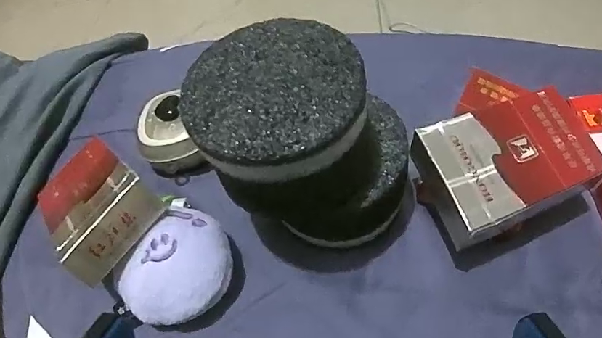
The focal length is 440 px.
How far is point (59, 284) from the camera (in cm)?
22.2
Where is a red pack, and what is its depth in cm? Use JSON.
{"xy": [544, 140], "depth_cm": 19.6}
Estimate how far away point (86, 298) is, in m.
0.218
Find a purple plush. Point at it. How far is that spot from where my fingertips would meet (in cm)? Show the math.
Where the fingertips would meet: pixel (321, 302), depth ≈ 13.1 cm
Purple plush: pixel (177, 267), depth ≈ 19.7 cm
Forward = object depth - fingertip depth = 19.7 - 13.1 = 6.6 cm
Right of the fingertips ≈ -6.7 cm
Down from the fingertips ≈ 0.2 cm
Straight-line distance = sqrt(forward^2 + right^2 + down^2) = sqrt(6.6^2 + (-6.7)^2 + 0.2^2) = 9.4 cm
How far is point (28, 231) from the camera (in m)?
0.238
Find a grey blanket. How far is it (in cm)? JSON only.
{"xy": [21, 118], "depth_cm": 26.9}
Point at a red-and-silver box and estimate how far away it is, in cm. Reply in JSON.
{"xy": [94, 212], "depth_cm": 18.8}
